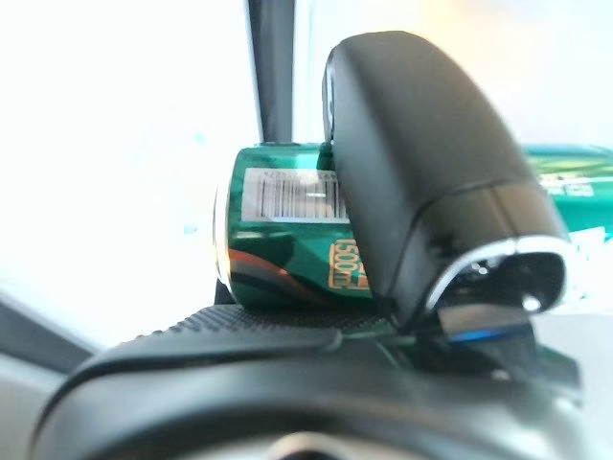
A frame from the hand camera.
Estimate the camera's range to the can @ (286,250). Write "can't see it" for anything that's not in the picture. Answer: 8.0 cm
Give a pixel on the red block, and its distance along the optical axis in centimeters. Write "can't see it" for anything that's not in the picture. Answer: can't see it
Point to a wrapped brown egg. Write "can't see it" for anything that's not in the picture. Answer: can't see it
